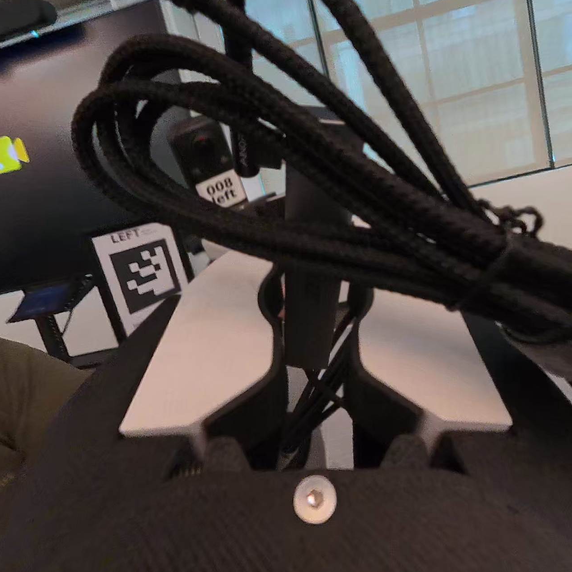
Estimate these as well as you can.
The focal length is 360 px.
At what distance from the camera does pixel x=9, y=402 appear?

44.0 centimeters

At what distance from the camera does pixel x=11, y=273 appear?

176.3 centimeters

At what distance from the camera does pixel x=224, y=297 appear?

9.5 centimeters

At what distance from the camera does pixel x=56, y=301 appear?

165.2 centimeters

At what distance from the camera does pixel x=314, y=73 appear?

6.5 centimeters

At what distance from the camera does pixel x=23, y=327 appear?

335.0 centimeters

